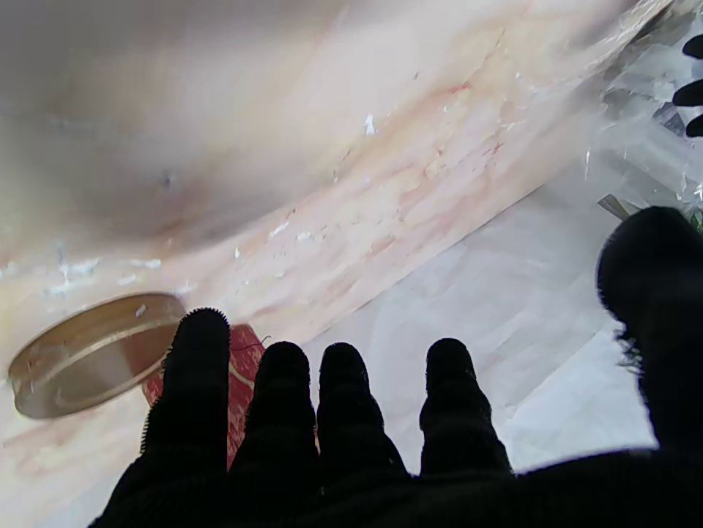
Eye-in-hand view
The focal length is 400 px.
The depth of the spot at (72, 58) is 3.9 in.
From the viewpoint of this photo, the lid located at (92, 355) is 7.3 in away.
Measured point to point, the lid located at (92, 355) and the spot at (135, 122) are 4.7 in apart.
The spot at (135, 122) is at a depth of 4.9 in.
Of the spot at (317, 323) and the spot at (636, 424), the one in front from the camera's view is the spot at (317, 323).
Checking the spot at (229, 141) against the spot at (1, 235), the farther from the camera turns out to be the spot at (229, 141).
